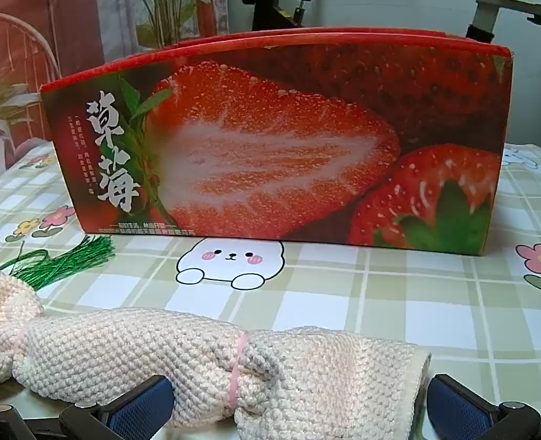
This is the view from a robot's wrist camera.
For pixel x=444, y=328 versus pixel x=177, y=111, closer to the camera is pixel x=444, y=328.
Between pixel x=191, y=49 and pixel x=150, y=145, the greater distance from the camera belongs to pixel x=150, y=145.
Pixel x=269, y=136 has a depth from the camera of 222 millimetres.
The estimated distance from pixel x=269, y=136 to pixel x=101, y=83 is 120 millimetres.
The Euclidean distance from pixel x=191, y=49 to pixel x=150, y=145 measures 70 millimetres.
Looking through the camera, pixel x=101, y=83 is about 232 millimetres away.
